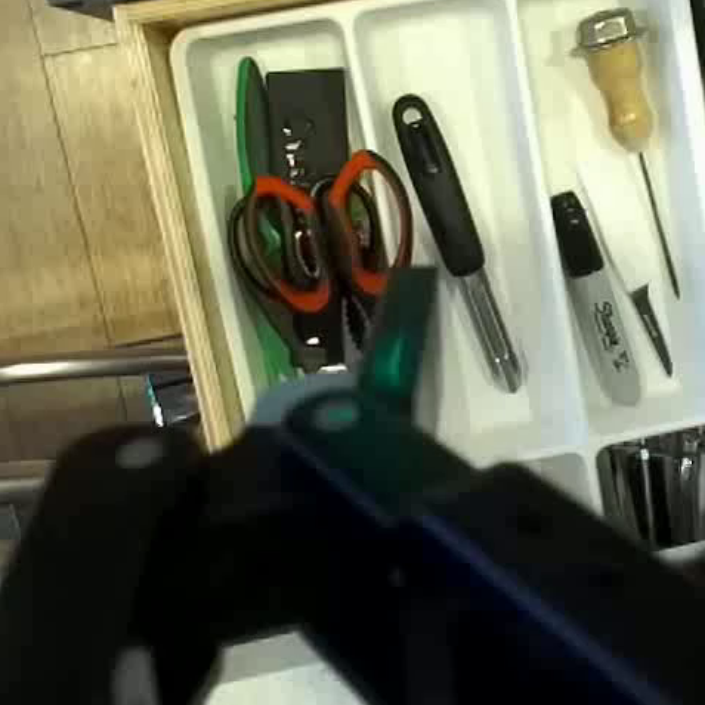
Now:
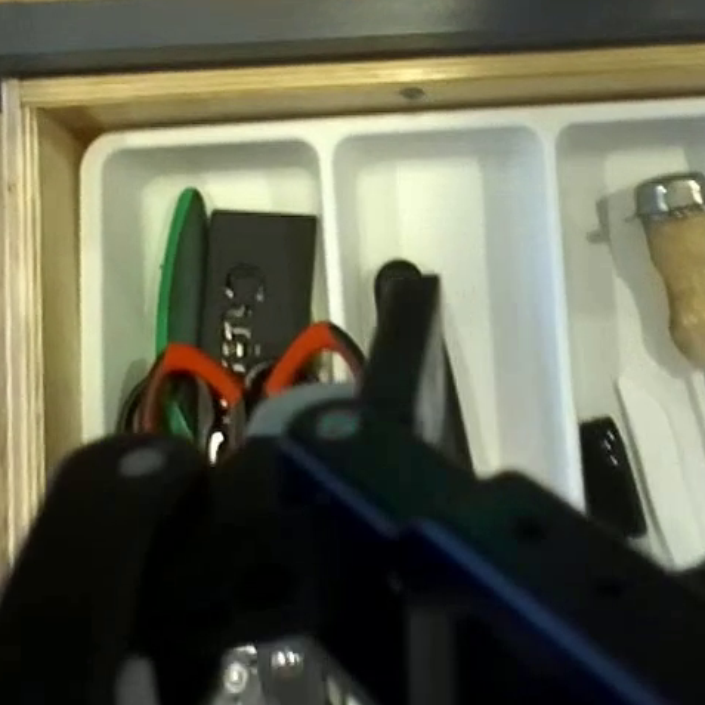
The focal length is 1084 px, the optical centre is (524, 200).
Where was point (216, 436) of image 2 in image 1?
[298, 233]
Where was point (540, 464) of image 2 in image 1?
[525, 228]
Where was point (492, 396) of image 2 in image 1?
[487, 188]
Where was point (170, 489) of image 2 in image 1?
on the gripper
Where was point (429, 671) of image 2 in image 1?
on the gripper
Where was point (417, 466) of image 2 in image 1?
on the gripper
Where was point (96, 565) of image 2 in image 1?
on the gripper
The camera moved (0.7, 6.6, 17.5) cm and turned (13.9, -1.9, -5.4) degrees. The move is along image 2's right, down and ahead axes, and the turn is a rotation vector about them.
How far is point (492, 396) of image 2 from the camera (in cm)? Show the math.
In image 1: (487, 188)
Lens distortion: small
With the camera's turn undone = (487, 188) rotated by (-13.9, 1.9, 5.4) degrees = (511, 453)
Shift in y = 453 - 396 = 57 px
Pixels from centre = 453 - 200 = 253 px
Depth = (focal length * move down - pixels from centre * move ahead) / shift = (1084 * 6.6 - 253 * 17.5) / 57 = (7154.4 - 4427.5) / 57 = 2726.9 / 57 = 47.8 cm
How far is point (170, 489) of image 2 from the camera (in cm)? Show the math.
In image 1: it moves with the camera, so can't triangulate
Depth by eye ≈ 10.3 cm
